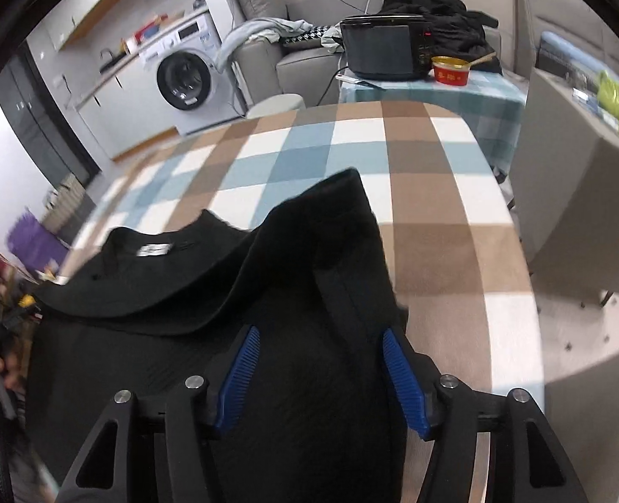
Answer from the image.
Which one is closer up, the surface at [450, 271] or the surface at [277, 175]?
the surface at [450, 271]
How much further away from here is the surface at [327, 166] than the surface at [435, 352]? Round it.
about 5 inches
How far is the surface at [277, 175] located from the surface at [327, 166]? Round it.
about 2 inches
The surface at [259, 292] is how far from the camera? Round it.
about 7 inches
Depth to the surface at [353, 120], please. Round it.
about 13 inches
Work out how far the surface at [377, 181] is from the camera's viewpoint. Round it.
about 10 inches
